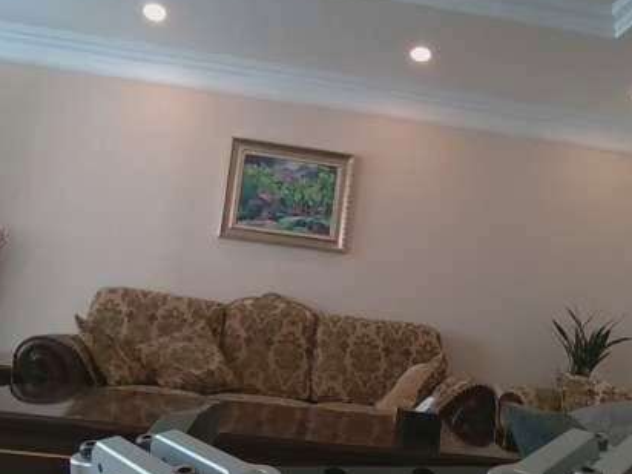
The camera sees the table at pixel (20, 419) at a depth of 153.6cm.
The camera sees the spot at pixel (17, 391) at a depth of 194.4cm.
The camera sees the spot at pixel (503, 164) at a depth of 400.0cm.
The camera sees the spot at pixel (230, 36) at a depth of 365.1cm.
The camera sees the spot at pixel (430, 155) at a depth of 396.4cm.
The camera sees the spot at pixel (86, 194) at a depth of 372.7cm.
